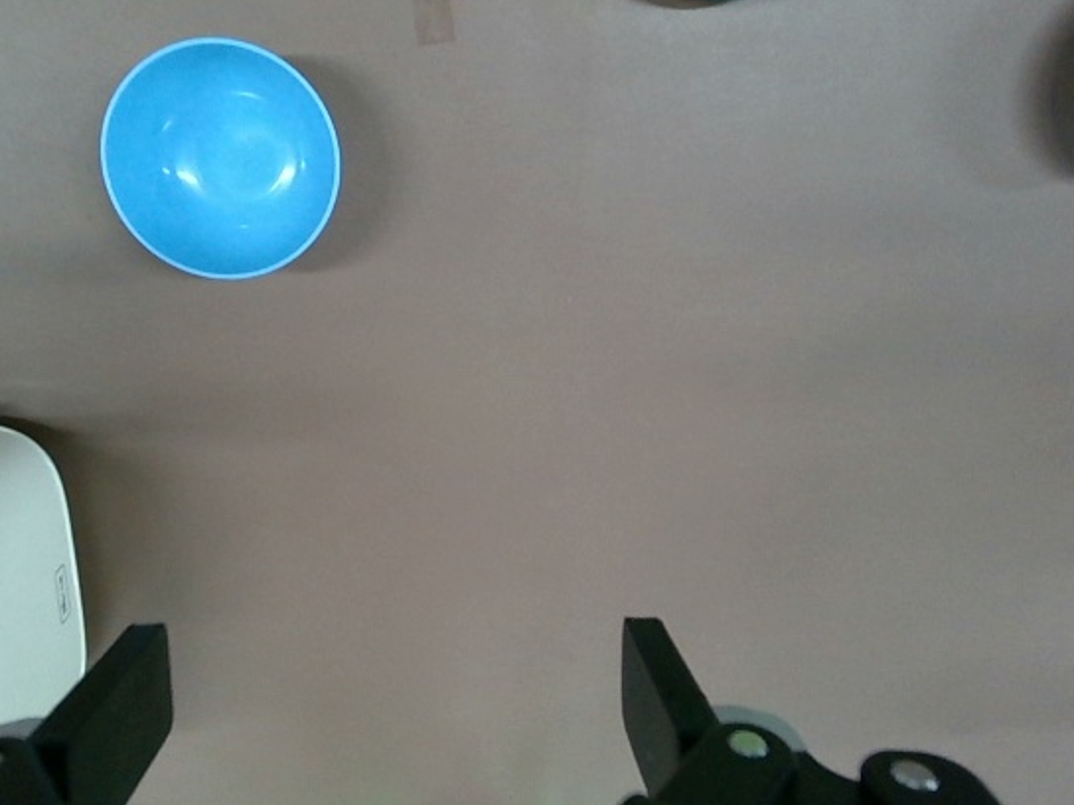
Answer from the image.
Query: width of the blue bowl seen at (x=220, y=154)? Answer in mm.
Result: 132
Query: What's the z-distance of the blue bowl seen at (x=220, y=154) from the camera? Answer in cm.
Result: 47.0
